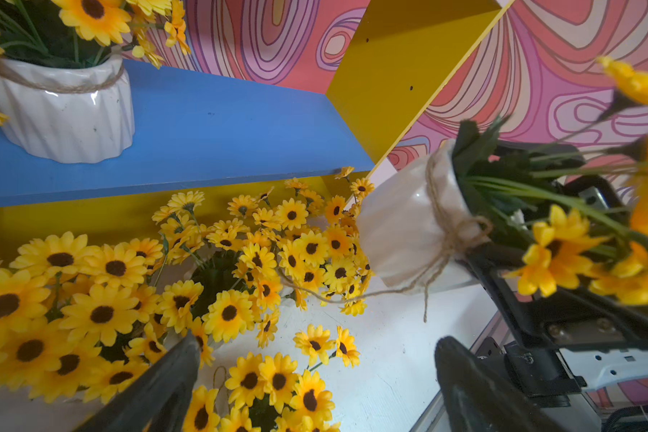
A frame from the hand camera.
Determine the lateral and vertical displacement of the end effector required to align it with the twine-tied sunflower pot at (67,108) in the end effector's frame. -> left 18.4 cm, then up 7.2 cm
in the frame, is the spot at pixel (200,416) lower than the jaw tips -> yes
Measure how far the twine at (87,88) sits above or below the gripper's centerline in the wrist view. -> up 8.4 cm
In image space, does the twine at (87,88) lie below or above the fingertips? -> above
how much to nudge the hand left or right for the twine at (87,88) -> left 17.1 cm
